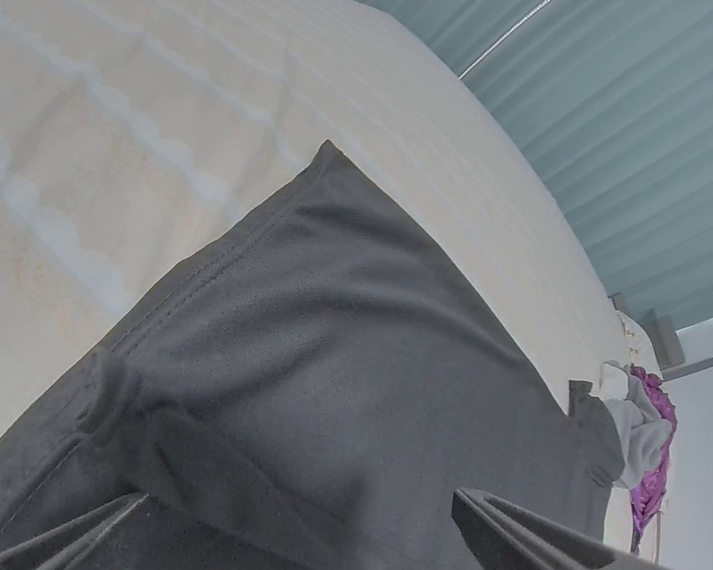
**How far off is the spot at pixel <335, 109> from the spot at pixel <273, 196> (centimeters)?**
About 16.3 cm, straight-line.

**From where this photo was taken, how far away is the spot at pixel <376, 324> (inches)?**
About 7.0 in from the camera.

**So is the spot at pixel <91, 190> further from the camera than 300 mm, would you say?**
no

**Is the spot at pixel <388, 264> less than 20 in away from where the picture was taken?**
yes

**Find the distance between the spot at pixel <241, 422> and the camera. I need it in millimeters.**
108 mm from the camera.

